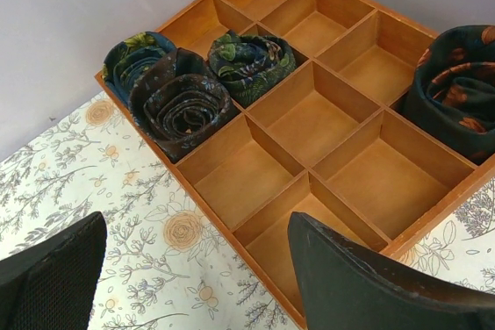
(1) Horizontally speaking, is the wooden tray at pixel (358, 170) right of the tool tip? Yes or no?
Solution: yes
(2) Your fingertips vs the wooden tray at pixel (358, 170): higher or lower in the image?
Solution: lower
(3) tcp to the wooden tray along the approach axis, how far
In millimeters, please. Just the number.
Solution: 141
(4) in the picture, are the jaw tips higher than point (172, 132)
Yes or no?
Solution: no
